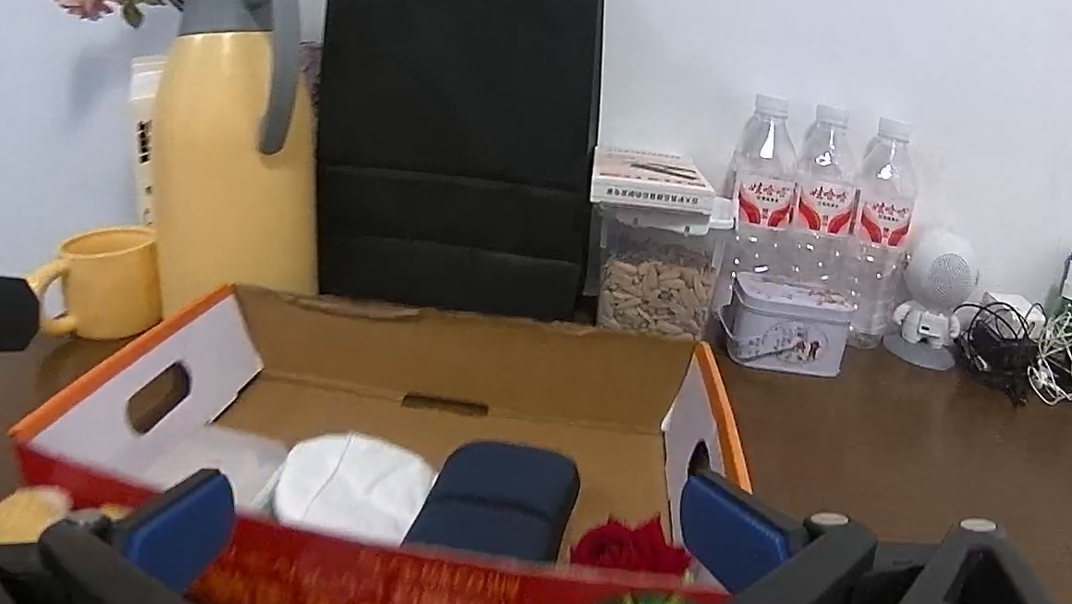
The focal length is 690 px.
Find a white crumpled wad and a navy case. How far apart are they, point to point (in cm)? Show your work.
White crumpled wad: at (358, 484), depth ≈ 34.3 cm
Navy case: at (505, 493), depth ≈ 32.8 cm
Difference in the image plane ≈ 7.5 cm
Depth difference = 34.3 - 32.8 = 1.5 cm
Total distance = sqrt(difference in the image plane^2 + depth difference^2) = sqrt(7.5^2 + 1.5^2) = 7.6 cm
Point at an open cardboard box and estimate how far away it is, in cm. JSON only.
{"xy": [704, 414], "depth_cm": 35.8}
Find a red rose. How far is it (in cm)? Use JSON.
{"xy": [630, 548], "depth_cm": 27.6}
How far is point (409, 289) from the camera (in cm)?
63.5
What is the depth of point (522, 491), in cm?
33.2
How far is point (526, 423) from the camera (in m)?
0.452
